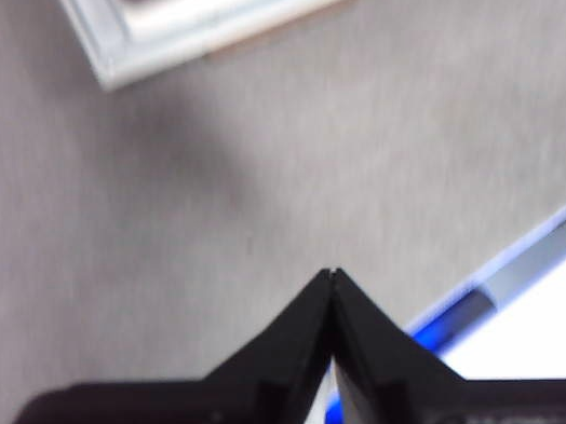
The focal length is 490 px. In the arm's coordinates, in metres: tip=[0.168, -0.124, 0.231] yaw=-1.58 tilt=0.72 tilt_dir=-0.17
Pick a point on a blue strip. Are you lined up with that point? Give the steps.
Blue strip: pixel (453, 316)
Going straight down, the gripper lands at: (287, 343)
Gap right in the image ≈ 0.119 m
Gap up in the image ≈ 0.019 m
Image right, in the arm's axes = (cos(yaw), sin(yaw)) = (cos(-1.58), sin(-1.58)) = (-0.009, -1.000)
Image up, in the arm's axes = (-sin(yaw), cos(yaw)) = (1.000, -0.009)
Move = gap right × image right + gap up × image up = 0.119 × (-0.009, -1.000) + 0.019 × (1.000, -0.009) = (0.018, -0.119) m
Target = tip + move = (0.168, -0.124) + (0.018, -0.119) = (0.186, -0.243) m
Length of the move = √(0.018² + (-0.119)²) = 0.120 m
Lined up (within 0.02 m)? 0.120 ≥ 0.02, so no
